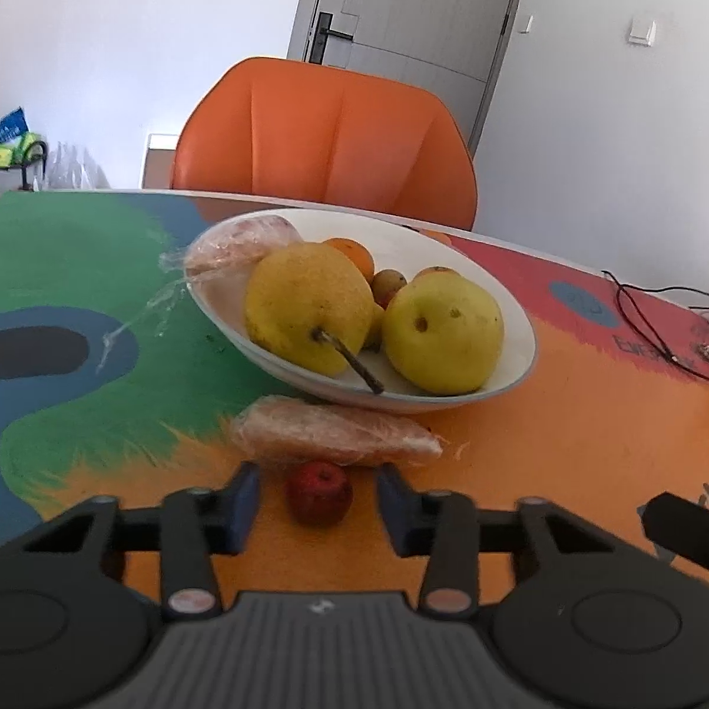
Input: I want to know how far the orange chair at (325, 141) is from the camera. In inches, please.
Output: 25.2 inches
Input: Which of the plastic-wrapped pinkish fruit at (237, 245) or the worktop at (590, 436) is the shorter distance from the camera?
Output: the plastic-wrapped pinkish fruit
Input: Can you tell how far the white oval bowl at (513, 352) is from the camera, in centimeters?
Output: 22.4 centimeters
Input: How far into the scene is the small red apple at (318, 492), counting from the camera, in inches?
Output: 5.9 inches
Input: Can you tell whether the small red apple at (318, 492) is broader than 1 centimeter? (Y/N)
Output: Y
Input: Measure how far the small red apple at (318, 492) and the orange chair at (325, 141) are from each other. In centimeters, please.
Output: 64.1 centimeters
